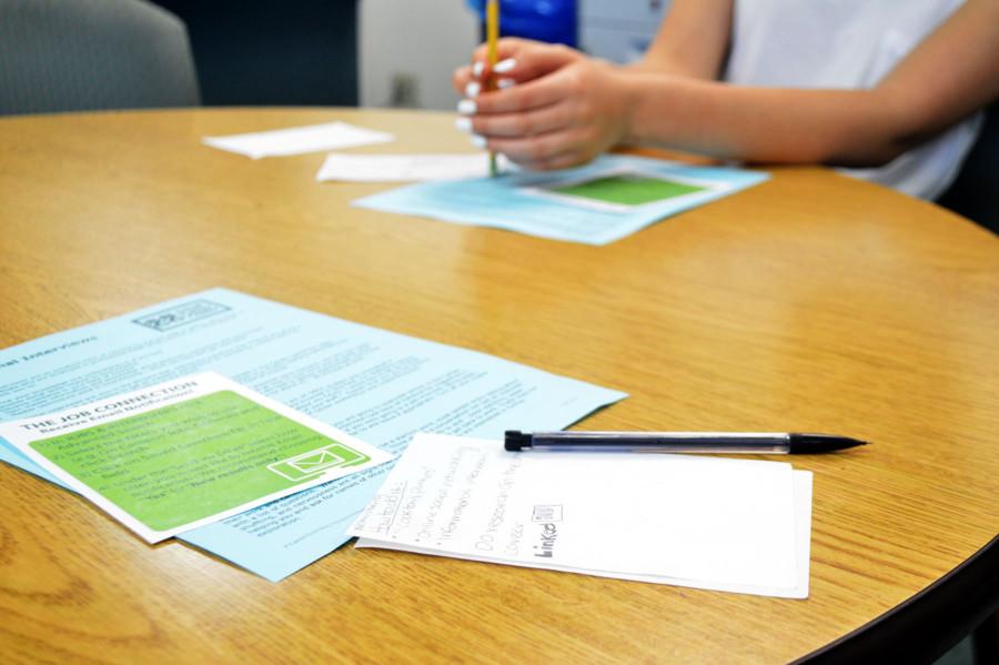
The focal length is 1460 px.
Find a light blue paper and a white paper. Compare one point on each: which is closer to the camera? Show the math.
Light blue paper: at (550, 211), depth ≈ 93.3 cm
White paper: at (599, 514), depth ≈ 56.6 cm
Comparison: 56.6 < 93.3
Closer: white paper
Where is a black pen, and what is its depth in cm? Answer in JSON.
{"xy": [678, 443], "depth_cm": 60.0}
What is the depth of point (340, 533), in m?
0.55
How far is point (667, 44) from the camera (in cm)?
128.9
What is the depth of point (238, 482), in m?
0.58
